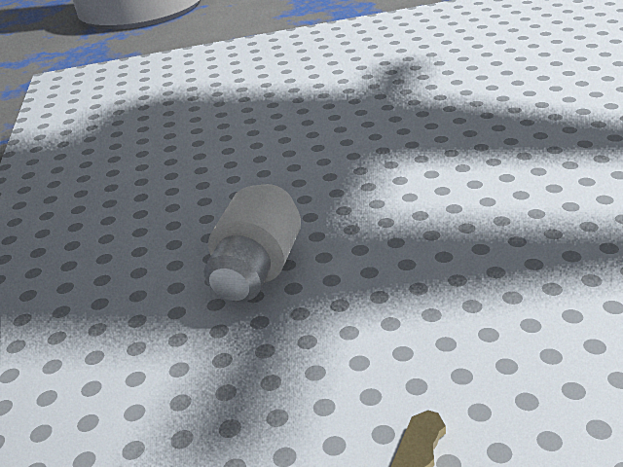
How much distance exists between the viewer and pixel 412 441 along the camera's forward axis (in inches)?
5.96

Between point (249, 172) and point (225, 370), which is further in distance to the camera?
point (249, 172)

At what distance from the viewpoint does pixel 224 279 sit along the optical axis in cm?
18.8

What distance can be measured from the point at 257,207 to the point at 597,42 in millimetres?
206

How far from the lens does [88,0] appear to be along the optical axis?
41.2cm

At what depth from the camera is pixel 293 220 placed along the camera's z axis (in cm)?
20.5

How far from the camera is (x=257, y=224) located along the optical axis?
0.633ft

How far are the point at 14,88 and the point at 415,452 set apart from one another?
0.303 metres

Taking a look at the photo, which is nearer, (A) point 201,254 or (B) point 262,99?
(A) point 201,254

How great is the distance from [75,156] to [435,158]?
0.146 m

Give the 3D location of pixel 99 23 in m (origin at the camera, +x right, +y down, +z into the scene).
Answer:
(-0.127, -0.126, 0.418)

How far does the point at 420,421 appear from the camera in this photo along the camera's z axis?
0.155m

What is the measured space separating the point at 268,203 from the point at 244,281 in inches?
1.03

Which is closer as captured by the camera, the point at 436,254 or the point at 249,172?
the point at 436,254

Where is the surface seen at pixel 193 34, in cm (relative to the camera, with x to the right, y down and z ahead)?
(-6.7, -11.3, 39.8)

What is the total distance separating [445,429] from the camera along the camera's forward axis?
0.154 meters

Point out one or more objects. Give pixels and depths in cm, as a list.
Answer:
- plug (251, 241): 19.2 cm

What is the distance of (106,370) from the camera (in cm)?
18.4
